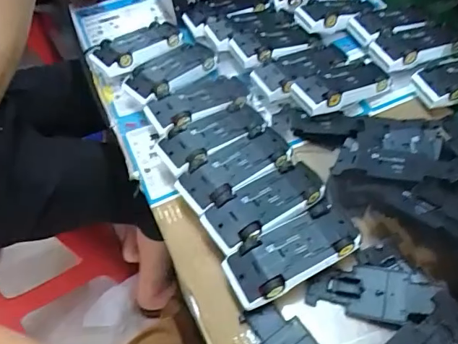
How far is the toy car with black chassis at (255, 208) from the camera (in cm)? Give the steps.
Edge pixels: (210, 237), (316, 174)
Physical size ≈ 12.8 cm
Apparent size = √((316 - 210)² + (237 - 174)²) = 123 px
Focal length ≈ 420 px
Distance = focal length × physical size / apparent size = 420 × 12.8 / 123 = 43.7 cm
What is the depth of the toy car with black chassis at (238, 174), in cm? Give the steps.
Edge pixels: (183, 198), (283, 138)
Physical size ≈ 12.8 cm
Apparent size = √((283 - 183)² + (198 - 138)²) = 117 px
Distance = focal length × physical size / apparent size = 420 × 12.8 / 117 = 45.9 cm
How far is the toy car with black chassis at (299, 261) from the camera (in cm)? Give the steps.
Edge pixels: (232, 290), (349, 219)
Physical size ≈ 13.0 cm
Apparent size = √((349 - 232)² + (290 - 219)²) = 137 px
Distance = focal length × physical size / apparent size = 420 × 13.0 / 137 = 39.9 cm
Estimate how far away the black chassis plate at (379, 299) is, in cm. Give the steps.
Edge pixels: (309, 284), (434, 308)
Physical size ≈ 11.7 cm
Apparent size = √((434 - 309)² + (308 - 284)²) = 127 px
Distance = focal length × physical size / apparent size = 420 × 11.7 / 127 = 38.7 cm
